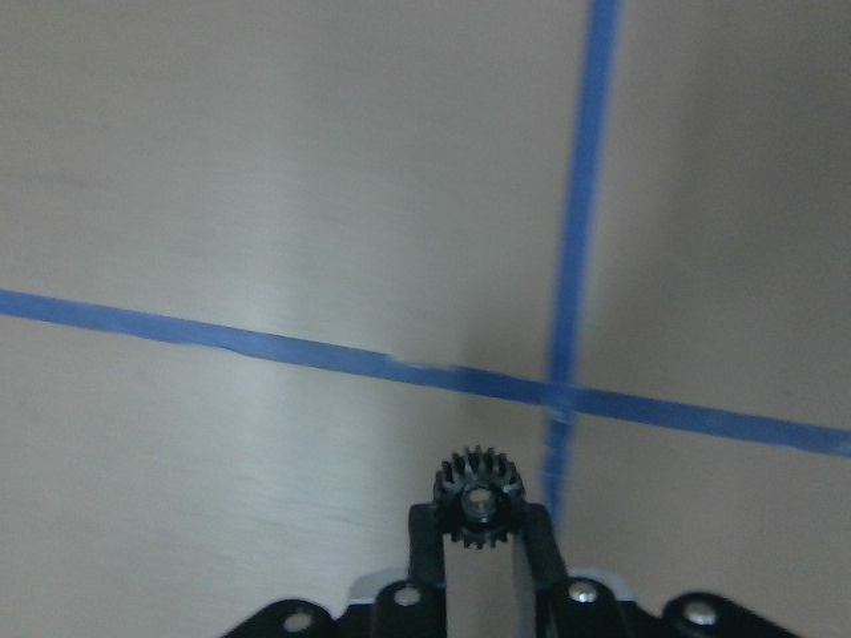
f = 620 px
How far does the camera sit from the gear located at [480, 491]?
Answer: Its depth is about 15.0 centimeters.
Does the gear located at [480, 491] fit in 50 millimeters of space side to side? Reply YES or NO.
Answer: YES
